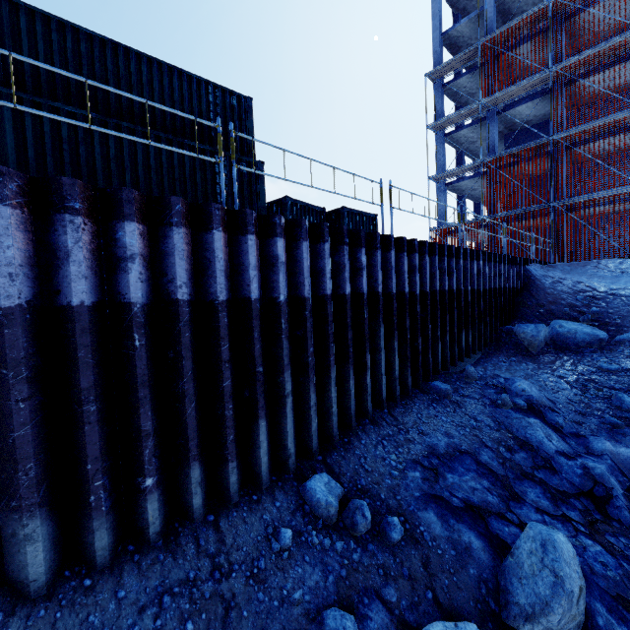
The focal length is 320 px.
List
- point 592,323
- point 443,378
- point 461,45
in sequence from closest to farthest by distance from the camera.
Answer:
point 443,378 → point 592,323 → point 461,45

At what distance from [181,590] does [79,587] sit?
964mm

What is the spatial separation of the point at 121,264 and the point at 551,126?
2537 centimetres

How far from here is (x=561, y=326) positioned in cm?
1038

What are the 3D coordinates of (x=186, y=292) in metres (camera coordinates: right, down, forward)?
(-1.56, -0.27, 3.82)

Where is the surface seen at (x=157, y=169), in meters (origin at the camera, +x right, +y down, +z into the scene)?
(-3.55, -3.26, 7.08)

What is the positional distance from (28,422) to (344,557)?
12.8 ft

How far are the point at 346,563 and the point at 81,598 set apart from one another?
9.38ft

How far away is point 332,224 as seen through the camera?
14.2 m

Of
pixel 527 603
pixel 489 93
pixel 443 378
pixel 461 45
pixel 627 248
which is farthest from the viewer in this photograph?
pixel 461 45

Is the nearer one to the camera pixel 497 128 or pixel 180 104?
pixel 180 104

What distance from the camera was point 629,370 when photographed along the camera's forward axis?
8.41 m

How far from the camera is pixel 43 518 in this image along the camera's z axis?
2967 mm

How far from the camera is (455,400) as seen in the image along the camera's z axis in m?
7.34

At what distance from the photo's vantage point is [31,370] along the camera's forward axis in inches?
114

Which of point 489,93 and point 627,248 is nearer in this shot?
point 627,248

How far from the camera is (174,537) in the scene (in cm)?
371

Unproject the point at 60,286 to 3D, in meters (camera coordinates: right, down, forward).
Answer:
(-2.48, -0.27, 3.07)

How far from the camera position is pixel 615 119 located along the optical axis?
17.6 m

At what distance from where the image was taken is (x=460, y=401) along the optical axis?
732 centimetres

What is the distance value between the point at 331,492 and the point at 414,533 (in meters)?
1.30

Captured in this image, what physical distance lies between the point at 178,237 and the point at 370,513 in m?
4.66

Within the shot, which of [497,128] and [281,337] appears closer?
[281,337]
